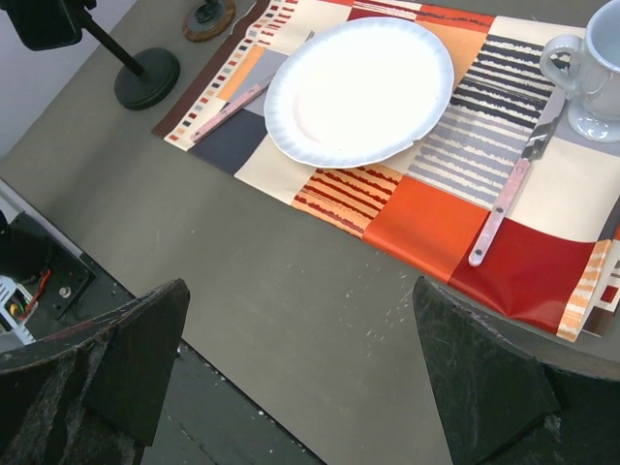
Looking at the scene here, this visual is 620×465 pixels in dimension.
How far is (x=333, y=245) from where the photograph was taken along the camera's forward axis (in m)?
0.398

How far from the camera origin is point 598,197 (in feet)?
1.078

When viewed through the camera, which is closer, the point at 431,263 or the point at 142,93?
the point at 431,263

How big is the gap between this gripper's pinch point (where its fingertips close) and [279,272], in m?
0.259

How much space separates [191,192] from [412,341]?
0.320 m

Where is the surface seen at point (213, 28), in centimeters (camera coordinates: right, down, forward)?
(-15.0, -32.2, 58.4)

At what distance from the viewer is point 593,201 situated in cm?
32.9

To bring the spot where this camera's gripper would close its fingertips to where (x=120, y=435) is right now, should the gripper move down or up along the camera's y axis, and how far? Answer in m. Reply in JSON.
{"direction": "down", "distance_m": 0.031}

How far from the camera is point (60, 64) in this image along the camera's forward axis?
675 mm

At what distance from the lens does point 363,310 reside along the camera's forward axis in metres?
0.363

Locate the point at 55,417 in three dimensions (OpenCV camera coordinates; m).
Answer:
(-0.048, 0.034, 0.071)

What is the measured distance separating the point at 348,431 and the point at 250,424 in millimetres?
93

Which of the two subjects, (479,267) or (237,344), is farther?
(237,344)

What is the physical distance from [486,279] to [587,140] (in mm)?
167

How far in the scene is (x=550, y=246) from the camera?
32.5 centimetres

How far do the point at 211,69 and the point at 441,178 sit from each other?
379 mm

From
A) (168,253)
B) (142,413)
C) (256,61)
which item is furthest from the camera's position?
(256,61)

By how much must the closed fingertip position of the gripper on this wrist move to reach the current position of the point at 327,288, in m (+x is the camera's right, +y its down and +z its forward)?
(0.022, 0.033, 0.233)

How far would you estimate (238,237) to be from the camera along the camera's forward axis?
0.437 metres

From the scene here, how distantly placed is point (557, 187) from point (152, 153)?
492 mm

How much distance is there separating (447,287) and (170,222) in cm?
33.5

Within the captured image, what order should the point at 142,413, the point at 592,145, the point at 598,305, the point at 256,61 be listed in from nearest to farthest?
1. the point at 142,413
2. the point at 598,305
3. the point at 592,145
4. the point at 256,61

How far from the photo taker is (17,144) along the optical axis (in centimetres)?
64.8

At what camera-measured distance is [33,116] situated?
0.675 meters

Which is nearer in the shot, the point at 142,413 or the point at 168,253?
the point at 142,413

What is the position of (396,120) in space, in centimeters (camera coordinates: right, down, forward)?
(9.3, -12.4, 40.7)

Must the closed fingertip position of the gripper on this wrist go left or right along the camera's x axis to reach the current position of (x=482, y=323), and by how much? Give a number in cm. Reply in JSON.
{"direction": "right", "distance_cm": 4.9}
